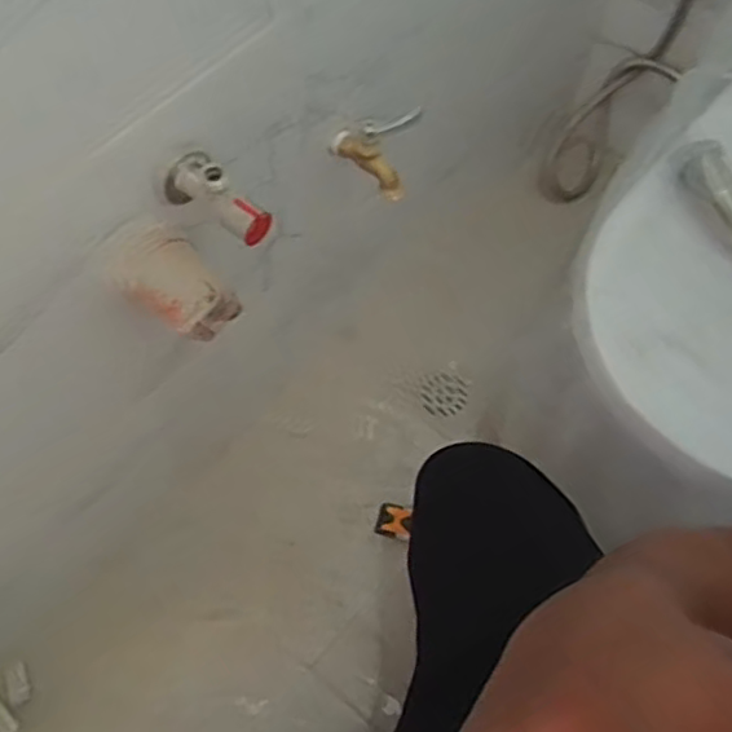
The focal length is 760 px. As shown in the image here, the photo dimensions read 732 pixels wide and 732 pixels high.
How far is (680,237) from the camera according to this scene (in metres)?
0.643

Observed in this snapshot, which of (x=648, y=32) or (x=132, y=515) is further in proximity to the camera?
(x=648, y=32)

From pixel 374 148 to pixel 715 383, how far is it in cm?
36.2

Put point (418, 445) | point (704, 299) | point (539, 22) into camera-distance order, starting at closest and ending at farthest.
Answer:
point (704, 299)
point (418, 445)
point (539, 22)

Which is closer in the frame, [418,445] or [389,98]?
[418,445]

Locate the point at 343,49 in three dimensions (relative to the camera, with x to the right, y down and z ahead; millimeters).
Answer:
(-38, -533, 1312)

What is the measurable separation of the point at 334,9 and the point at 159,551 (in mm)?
913

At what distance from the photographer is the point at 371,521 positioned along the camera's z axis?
96.0cm

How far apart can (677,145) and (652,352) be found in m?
0.189

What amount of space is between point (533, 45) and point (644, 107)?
0.199 metres

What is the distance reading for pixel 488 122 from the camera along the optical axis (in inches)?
46.27

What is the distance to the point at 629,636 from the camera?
0.622ft

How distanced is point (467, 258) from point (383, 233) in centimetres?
13.9

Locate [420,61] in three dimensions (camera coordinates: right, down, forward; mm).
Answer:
(91, -505, 1287)

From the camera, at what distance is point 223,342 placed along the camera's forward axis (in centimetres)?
97.1

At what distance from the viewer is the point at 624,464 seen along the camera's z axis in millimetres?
649

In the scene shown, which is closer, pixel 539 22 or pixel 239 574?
pixel 239 574

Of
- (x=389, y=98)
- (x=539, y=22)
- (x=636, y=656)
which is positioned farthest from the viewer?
(x=389, y=98)

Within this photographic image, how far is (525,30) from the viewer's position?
1.171 m

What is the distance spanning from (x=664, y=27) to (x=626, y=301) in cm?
59.0

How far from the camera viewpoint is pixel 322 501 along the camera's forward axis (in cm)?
96.4

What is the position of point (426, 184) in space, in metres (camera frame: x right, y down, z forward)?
(0.091, -0.273, 1.160)

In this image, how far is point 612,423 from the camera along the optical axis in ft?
2.081
